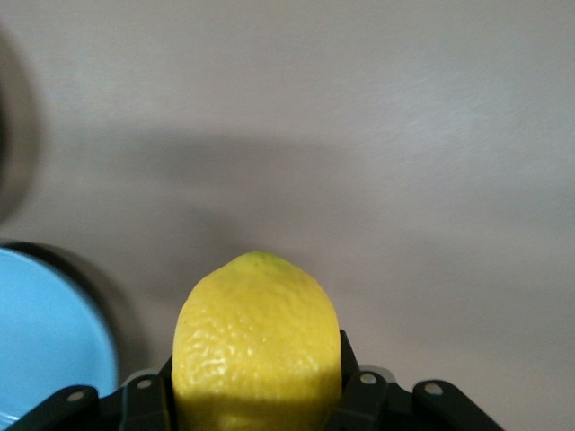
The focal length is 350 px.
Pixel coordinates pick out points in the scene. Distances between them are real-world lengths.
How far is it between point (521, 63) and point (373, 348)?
22.7 centimetres

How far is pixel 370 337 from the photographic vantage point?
0.899 ft

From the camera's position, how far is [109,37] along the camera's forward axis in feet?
0.803

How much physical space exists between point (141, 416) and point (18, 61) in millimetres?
286

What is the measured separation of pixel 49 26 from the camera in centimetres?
24.7

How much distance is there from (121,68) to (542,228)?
1.054 feet

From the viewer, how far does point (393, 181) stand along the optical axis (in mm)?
247

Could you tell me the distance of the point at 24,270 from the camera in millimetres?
277

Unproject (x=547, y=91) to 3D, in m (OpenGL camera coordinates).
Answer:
(0.168, 0.082, -0.225)

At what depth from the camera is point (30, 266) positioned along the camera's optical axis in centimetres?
27.3

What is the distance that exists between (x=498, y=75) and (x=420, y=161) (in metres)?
0.072

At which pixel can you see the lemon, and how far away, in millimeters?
[258, 345], 108 millimeters

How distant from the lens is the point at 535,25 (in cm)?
21.8

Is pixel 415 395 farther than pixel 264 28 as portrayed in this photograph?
No

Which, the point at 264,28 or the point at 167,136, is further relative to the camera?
the point at 167,136

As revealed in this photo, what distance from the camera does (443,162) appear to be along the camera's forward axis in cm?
24.1

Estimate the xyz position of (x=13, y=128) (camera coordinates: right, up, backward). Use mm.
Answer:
(-213, 68, -266)

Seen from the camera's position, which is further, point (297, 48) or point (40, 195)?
point (40, 195)
